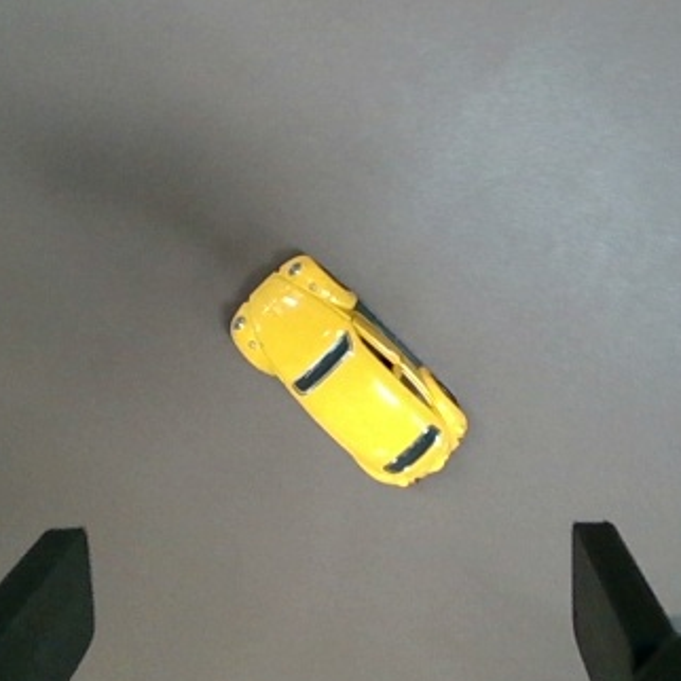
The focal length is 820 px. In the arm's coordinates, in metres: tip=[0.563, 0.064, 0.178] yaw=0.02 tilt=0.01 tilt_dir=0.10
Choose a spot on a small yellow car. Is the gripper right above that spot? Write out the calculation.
Small yellow car: at (305, 328)
Where the gripper would land: (352, 361)
Offset right in the image: about -0.017 m
Offset up in the image: about 0.011 m
Image right, in the arm's axes = (cos(yaw), sin(yaw)) = (cos(0.02), sin(0.02)) = (1.000, 0.020)
Image up, in the arm's axes = (-sin(yaw), cos(yaw)) = (-0.020, 1.000)
Move = offset right * image right + offset up * image up = -0.017 * (1.000, 0.020) + 0.011 * (-0.020, 1.000) = (-0.017, 0.011) m
Target = tip + move = (0.563, 0.064) + (-0.017, 0.011) = (0.546, 0.075) m
Distance to move = sqrt((-0.017)^2 + 0.011^2) = 0.02025 m
Lined up (within 0.02 m)? 0.02025 >= 0.02, so no
